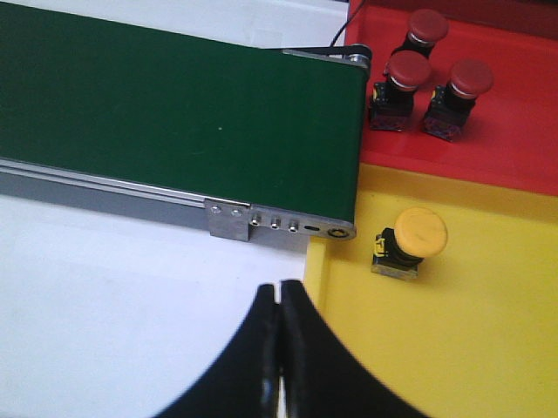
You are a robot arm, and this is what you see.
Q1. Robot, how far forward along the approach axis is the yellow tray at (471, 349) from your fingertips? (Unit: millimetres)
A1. 181mm

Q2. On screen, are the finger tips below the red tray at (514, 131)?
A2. yes

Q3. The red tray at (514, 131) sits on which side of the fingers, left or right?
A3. right

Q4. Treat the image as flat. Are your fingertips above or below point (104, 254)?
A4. below

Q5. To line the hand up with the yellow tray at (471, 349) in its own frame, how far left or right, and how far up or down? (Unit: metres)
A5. 0.149m to the right, 0.160m down

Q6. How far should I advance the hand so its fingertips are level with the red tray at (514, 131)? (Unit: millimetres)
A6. 343mm

